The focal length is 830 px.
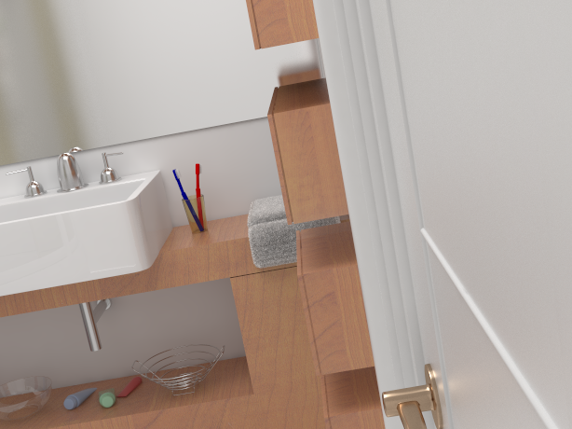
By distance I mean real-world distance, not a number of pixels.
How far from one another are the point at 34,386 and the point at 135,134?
1.02 metres

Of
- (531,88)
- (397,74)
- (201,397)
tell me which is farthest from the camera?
(201,397)

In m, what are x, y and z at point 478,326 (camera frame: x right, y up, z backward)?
(0.12, -0.07, -0.51)

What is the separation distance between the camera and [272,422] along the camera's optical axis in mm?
2795

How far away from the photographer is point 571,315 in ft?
0.94

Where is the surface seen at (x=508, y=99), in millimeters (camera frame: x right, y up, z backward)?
(90, 46, -335)

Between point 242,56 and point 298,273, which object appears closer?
point 298,273

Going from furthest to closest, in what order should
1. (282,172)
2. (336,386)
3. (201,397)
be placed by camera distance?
1. (201,397)
2. (336,386)
3. (282,172)

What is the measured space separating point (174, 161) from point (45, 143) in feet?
1.52

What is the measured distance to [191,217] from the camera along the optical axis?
2.82 metres

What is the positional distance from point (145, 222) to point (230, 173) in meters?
0.51

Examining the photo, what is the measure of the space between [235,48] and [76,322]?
1.18 metres

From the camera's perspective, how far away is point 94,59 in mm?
2877

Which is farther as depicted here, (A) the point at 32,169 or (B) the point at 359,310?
(A) the point at 32,169

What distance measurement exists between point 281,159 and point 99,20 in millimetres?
1354

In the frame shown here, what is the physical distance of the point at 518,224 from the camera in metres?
0.35

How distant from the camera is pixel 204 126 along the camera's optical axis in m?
2.93

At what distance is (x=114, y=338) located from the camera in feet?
10.2

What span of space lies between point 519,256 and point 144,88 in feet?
8.68

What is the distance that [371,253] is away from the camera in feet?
3.04

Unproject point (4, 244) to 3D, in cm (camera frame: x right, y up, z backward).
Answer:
(-84, -9, -247)

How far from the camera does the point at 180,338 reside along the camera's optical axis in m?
3.11

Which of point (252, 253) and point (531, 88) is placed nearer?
point (531, 88)
